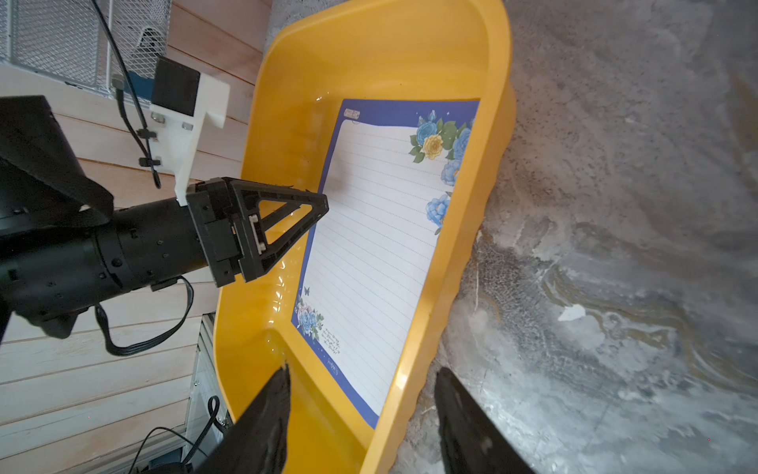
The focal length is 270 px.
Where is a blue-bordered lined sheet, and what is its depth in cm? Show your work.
Location: (398, 142)
Endpoints: (330, 373), (411, 101)
Apparent span = sqrt((411 - 330)^2 + (373 - 101)^2) = 284 px
True span: about 24.3 cm
Distance from the camera = focal length * true span / apparent span = 270 * 24.3 / 284 = 23.1 cm
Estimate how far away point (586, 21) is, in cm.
14.2
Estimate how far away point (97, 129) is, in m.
0.369
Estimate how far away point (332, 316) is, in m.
0.265
